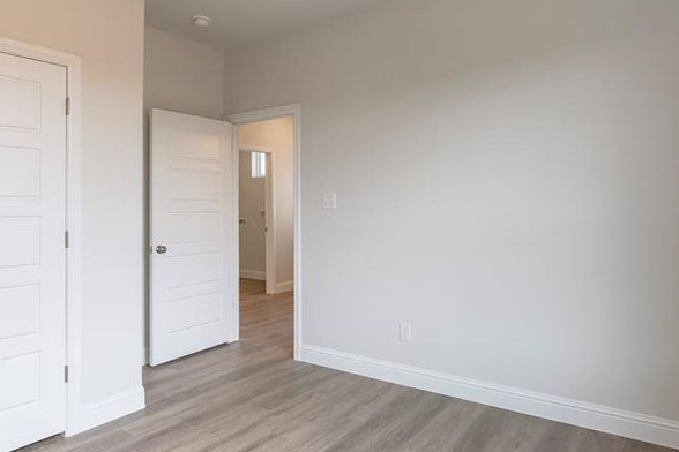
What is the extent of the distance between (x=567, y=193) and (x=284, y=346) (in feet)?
9.40

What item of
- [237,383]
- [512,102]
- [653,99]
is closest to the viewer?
[653,99]

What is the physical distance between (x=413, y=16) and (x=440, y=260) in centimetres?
180

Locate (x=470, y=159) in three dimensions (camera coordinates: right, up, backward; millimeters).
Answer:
(902, 461, -3019)

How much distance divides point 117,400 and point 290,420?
3.60 feet

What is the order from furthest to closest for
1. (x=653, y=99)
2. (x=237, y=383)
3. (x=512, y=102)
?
(x=237, y=383) → (x=512, y=102) → (x=653, y=99)

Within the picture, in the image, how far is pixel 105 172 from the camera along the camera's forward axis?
113 inches

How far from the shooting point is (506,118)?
2.85 metres

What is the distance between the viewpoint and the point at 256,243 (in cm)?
792

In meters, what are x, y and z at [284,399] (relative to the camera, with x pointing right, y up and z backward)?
(-0.36, -1.17, -3.19)

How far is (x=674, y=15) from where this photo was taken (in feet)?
7.50

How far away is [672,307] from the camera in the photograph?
2370mm

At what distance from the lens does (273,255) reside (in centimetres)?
692

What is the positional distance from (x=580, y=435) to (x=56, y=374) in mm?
3011

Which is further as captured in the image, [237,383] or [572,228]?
[237,383]

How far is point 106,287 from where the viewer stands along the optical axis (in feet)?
9.60

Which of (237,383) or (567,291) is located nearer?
(567,291)

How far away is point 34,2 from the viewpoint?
2520 millimetres

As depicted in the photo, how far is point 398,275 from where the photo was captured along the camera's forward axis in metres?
3.41

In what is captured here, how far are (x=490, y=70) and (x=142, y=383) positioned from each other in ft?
10.7

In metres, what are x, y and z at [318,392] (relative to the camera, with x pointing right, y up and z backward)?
(-0.14, -1.17, -3.31)

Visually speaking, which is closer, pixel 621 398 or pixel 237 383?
pixel 621 398

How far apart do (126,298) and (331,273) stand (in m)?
1.52
